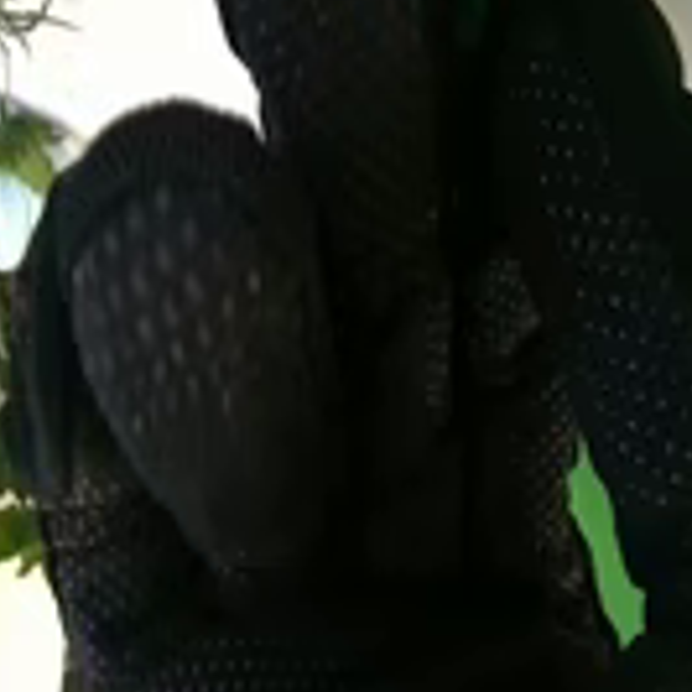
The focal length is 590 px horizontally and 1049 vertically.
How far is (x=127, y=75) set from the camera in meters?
0.194

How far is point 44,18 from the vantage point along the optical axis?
15.7cm

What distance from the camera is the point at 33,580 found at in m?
3.489

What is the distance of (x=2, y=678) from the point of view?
335.1cm

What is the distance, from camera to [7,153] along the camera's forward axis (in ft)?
0.815
